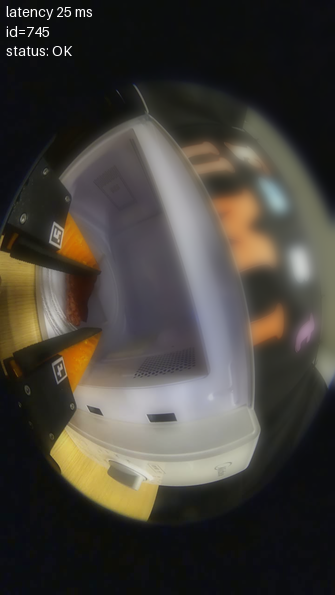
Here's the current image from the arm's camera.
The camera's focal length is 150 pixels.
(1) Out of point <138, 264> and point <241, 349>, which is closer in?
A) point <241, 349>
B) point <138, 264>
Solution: A
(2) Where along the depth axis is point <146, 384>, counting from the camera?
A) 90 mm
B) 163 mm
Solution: A
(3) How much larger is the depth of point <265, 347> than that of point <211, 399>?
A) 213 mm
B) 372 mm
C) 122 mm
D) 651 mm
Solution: B
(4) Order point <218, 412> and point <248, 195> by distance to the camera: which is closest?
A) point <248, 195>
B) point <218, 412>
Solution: B
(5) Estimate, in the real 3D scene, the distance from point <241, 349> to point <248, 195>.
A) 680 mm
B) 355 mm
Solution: A
